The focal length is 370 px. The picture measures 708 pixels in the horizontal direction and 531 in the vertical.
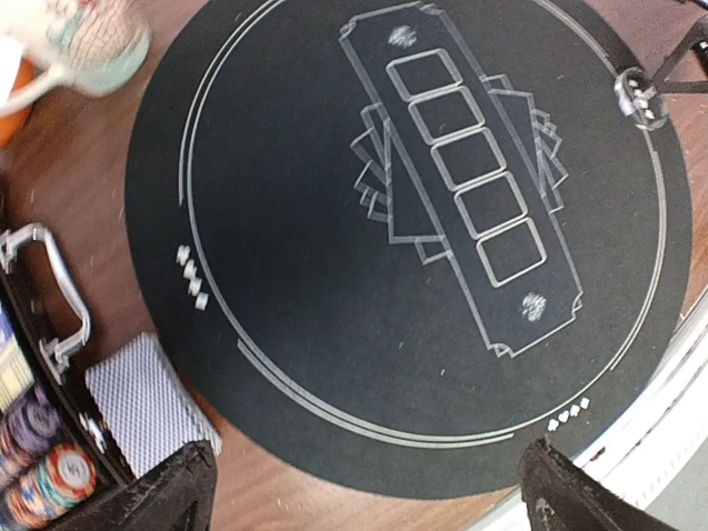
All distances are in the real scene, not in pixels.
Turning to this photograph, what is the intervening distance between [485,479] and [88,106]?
16.64 inches

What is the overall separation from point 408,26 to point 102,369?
0.325 m

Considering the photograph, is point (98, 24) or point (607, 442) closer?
point (98, 24)

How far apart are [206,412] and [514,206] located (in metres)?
0.254

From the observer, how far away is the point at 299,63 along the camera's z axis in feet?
0.787

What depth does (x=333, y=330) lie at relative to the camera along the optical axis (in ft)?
0.760

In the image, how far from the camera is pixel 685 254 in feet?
0.824

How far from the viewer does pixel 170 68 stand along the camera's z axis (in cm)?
23.5

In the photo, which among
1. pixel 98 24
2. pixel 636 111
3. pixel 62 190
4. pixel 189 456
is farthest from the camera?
pixel 636 111

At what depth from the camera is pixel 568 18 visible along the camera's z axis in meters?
0.257

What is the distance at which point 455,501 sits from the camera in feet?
0.759

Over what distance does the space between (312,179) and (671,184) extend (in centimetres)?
32.1

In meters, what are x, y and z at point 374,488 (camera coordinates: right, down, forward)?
(0.013, 0.154, 0.227)

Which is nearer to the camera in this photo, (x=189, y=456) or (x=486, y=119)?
(x=189, y=456)

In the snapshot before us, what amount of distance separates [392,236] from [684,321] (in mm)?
290

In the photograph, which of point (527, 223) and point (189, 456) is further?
point (527, 223)

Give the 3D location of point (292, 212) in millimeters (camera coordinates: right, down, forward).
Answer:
(-39, -34, 234)

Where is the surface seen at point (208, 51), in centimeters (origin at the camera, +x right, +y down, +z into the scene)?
(-11.1, -16.2, 23.7)

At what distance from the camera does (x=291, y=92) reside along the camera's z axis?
239 millimetres

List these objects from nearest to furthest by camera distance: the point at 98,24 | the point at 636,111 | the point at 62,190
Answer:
1. the point at 98,24
2. the point at 62,190
3. the point at 636,111

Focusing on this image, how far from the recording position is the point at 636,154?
0.253 meters

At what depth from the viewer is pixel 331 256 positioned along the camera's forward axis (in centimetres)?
23.4
